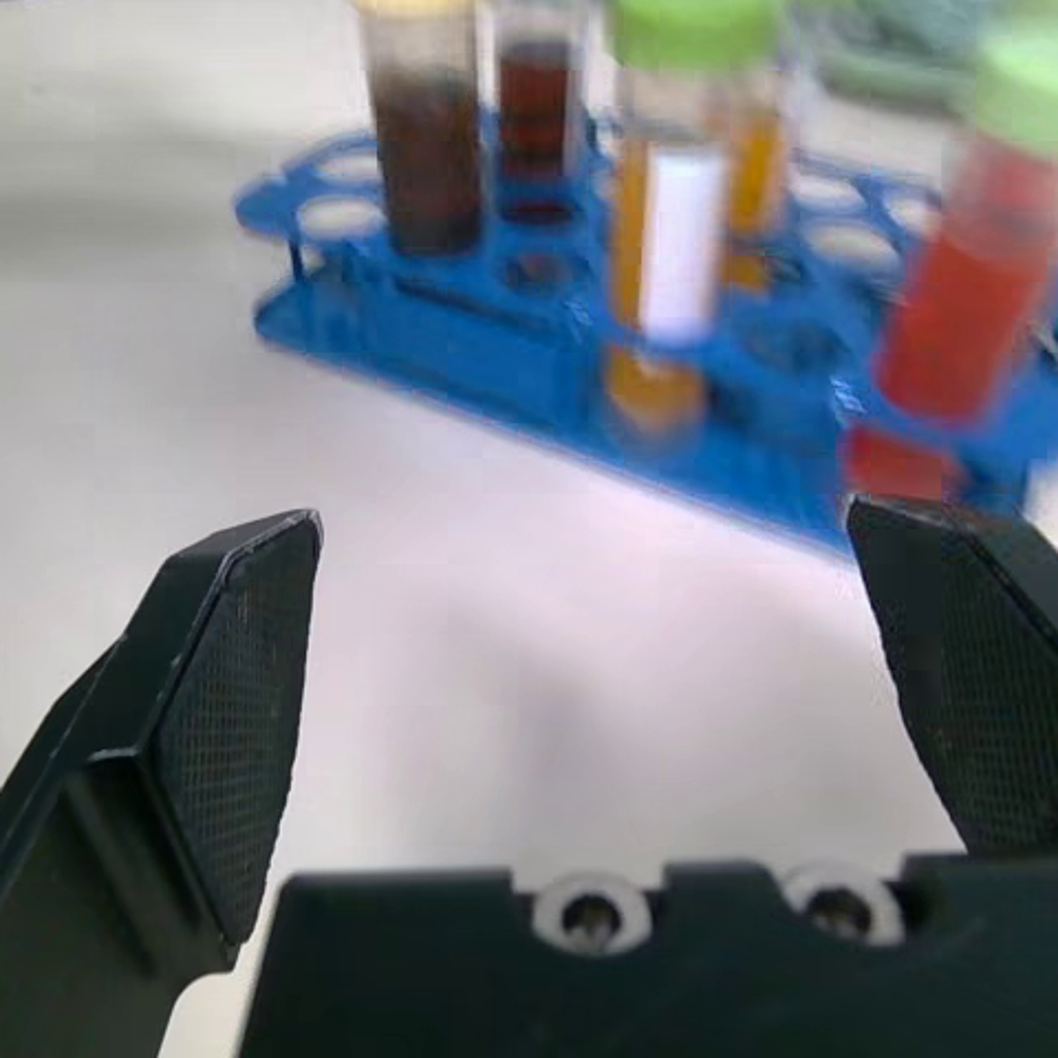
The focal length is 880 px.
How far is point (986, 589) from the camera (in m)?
0.075
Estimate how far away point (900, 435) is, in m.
0.199
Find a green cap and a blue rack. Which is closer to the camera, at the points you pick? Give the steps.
Green cap: at (657, 34), depth ≈ 16.8 cm
Blue rack: at (501, 329), depth ≈ 24.0 cm
Depths: 16.8 < 24.0
Closer: green cap
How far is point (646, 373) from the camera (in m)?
0.229
